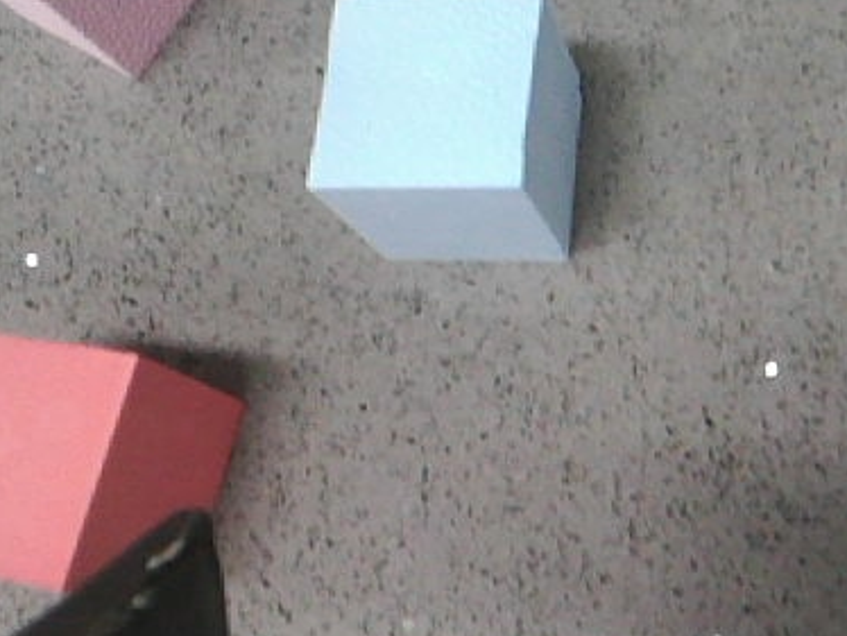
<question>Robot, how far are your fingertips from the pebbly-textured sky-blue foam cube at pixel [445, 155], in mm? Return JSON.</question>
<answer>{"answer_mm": 185}</answer>
